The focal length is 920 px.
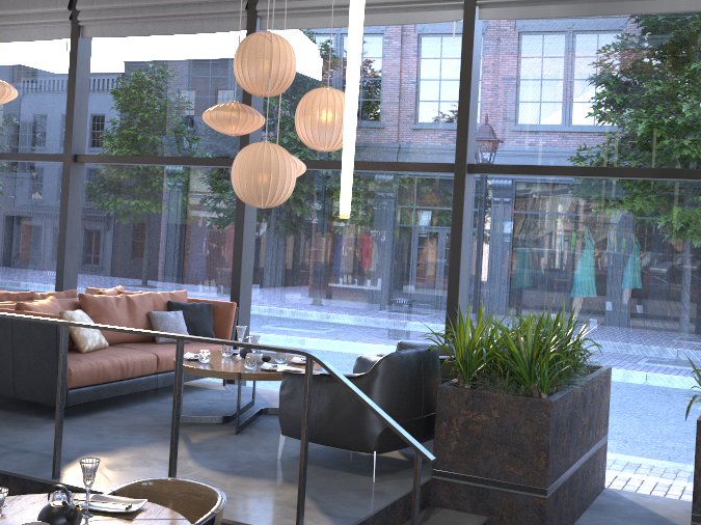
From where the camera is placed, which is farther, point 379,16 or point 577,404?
point 379,16

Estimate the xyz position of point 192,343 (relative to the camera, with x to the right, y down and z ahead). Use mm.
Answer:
(-1340, 691, 7904)

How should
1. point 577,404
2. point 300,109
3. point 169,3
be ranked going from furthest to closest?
point 169,3
point 300,109
point 577,404

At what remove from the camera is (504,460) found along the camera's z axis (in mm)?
5347

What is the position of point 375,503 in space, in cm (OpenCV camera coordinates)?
(13, 127, 492)

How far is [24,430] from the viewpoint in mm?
6152

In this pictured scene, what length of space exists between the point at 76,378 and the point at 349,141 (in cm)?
411

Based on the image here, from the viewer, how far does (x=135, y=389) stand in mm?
7076

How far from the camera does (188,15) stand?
8565 mm

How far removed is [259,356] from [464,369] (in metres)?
1.82

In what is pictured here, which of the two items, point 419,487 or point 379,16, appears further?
point 379,16

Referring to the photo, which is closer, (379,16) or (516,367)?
(516,367)

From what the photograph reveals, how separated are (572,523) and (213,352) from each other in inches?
117

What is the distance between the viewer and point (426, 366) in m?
5.66

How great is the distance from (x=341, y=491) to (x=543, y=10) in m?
4.09

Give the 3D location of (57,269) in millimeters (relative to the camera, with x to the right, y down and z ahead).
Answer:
(-2907, 64, 9241)

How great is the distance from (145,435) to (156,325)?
171cm

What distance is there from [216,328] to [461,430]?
3339 mm

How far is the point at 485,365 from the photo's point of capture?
5612 millimetres

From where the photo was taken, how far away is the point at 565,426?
18.2 feet

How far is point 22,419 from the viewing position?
254 inches

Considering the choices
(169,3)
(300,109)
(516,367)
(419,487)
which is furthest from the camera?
(169,3)

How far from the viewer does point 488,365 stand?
5.85m
